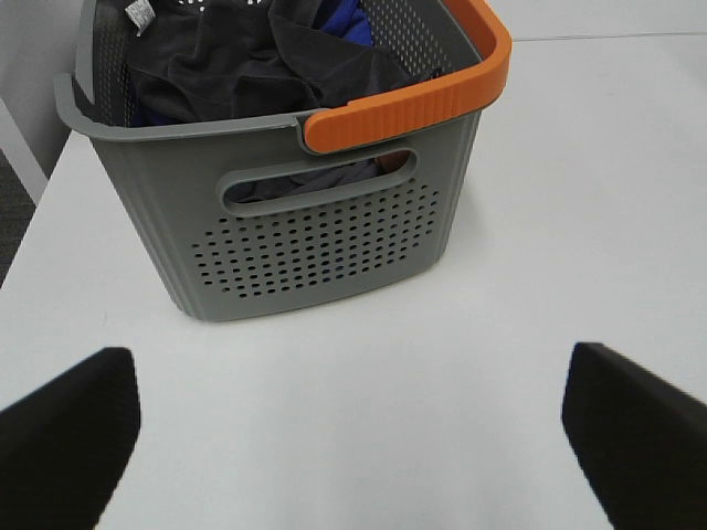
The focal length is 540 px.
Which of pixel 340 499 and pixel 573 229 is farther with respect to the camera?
pixel 573 229

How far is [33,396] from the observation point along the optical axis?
0.09m

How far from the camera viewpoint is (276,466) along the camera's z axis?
1.161ft

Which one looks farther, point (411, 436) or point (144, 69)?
point (144, 69)

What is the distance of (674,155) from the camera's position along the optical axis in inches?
21.93

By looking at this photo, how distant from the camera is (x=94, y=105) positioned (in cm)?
34.6

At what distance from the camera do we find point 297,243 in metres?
0.36

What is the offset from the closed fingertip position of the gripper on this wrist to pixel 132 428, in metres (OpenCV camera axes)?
(-0.046, 0.008, -0.004)

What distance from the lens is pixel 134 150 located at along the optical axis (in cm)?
28.0

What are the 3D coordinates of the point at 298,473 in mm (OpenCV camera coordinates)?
(-34, 149, 351)

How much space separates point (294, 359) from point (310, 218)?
12.0cm

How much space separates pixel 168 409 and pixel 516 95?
0.49m

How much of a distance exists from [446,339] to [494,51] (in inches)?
8.24

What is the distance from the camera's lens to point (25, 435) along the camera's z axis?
82mm

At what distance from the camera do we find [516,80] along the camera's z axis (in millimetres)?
653

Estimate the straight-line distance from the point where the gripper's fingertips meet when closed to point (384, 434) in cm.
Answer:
26.6

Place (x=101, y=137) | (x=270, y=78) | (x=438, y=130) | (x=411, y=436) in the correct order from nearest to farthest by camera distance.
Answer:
(x=101, y=137)
(x=438, y=130)
(x=411, y=436)
(x=270, y=78)

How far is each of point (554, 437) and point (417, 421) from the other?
9.0cm

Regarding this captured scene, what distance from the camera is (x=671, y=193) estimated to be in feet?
1.71

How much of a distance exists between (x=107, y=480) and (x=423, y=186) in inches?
11.30

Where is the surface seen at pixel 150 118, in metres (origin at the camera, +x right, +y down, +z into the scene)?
(-0.181, -0.111, 0.495)

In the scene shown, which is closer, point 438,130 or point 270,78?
point 438,130

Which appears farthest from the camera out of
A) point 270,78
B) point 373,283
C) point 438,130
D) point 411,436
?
point 270,78

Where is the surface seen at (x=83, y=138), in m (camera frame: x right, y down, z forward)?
(-0.285, -0.109, 0.584)

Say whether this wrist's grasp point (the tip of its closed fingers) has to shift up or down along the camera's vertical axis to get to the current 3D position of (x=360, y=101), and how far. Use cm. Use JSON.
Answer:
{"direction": "up", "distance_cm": 10.6}

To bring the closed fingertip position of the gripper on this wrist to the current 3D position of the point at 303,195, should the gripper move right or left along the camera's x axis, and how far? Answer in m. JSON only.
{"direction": "left", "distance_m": 0.029}

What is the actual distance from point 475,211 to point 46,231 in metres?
0.39
